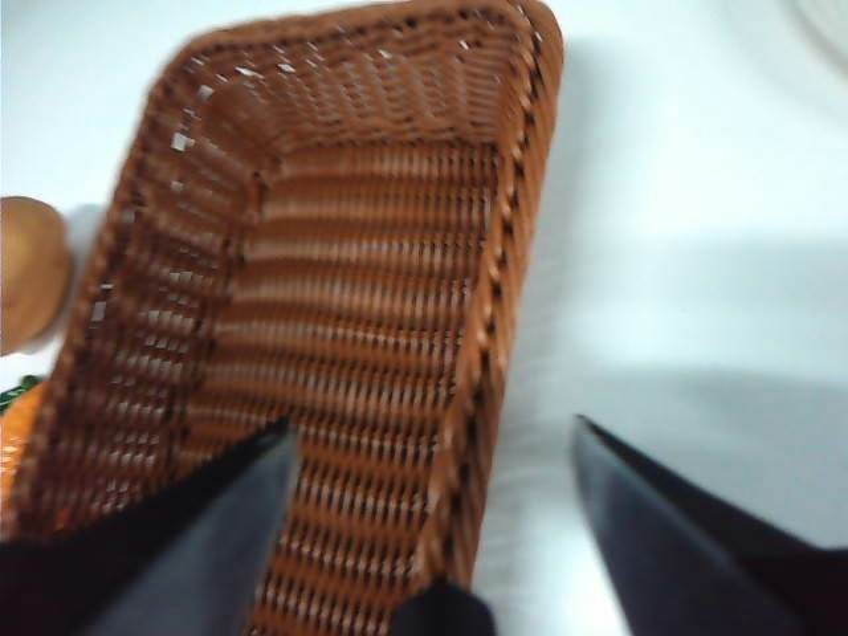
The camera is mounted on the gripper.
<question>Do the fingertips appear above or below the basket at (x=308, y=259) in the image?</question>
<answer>below</answer>
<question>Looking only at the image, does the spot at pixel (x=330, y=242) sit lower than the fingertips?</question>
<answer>no</answer>
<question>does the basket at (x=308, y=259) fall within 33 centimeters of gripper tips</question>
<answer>yes</answer>
